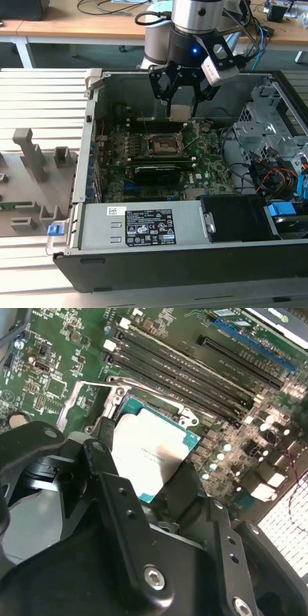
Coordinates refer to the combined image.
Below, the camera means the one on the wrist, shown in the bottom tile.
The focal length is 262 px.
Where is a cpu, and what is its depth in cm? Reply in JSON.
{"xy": [151, 449], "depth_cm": 14.4}
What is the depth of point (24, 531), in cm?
22.0
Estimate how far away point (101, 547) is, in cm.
7.2
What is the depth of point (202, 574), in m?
0.08
